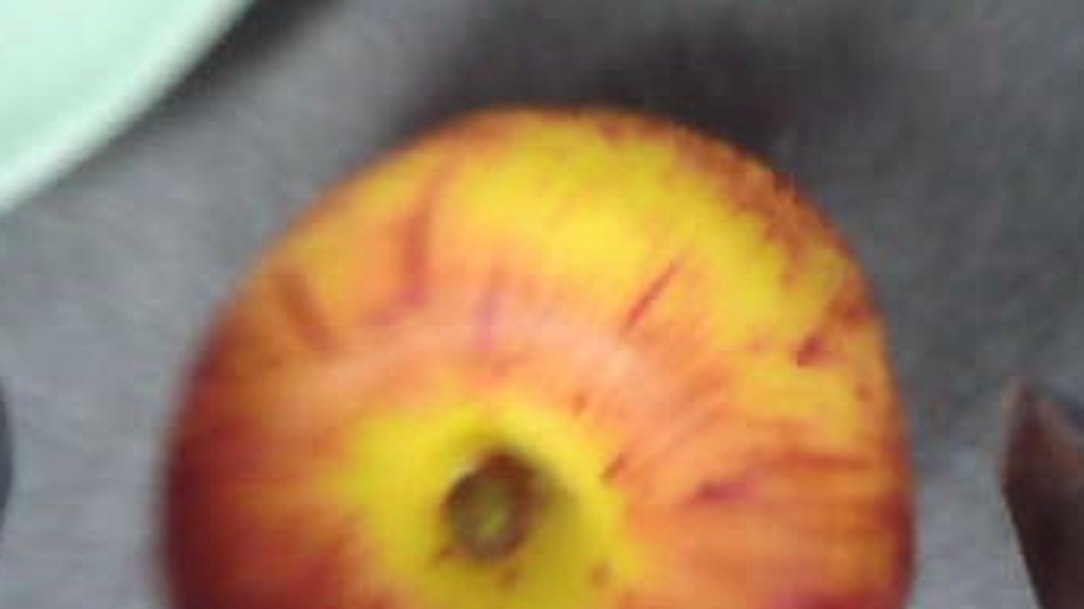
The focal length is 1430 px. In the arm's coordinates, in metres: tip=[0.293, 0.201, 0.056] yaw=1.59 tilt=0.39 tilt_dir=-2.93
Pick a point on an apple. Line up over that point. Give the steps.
Apple: at (540, 486)
Going straight down, the gripper lands at: (514, 420)
Gap right in the picture ≈ 0.004 m
Gap up in the picture ≈ -0.002 m
Picture right, in the arm's axes = (cos(yaw), sin(yaw)) = (cos(1.59), sin(1.59)) = (-0.019, 1.000)
Picture up, in the arm's axes = (-sin(yaw), cos(yaw)) = (-1.000, -0.019)
Move = gap right × picture right + gap up × picture up = 0.004 × (-0.019, 1.000) + (-0.002) × (-1.000, -0.019) = (0.002, 0.004) m
Target = tip + move = (0.293, 0.201) + (0.002, 0.004) = (0.295, 0.205) m
Distance to move = √(0.002² + 0.004²) = 0.004 m
Lined up before the move (within 0.02 m)? 0.004 < 0.02, so yes
